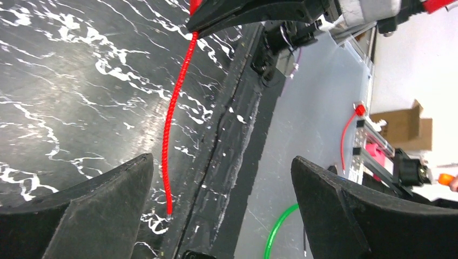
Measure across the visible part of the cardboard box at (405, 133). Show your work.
True size ≈ 35.6 cm
Edge pixels: (398, 111), (411, 150)
Size in the image = √((411 - 398)² + (150 - 111)²) = 41 px
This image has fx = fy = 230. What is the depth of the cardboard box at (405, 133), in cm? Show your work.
Distance from the camera = focal length × true size / size in the image = 230 × 35.6 / 41 = 199.7 cm
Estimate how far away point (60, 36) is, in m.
0.33
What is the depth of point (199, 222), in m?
0.43
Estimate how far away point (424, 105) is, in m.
2.06
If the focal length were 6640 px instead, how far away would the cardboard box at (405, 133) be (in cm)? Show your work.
Distance from the camera = focal length × true size / size in the image = 6640 × 35.6 / 41 = 5765.5 cm
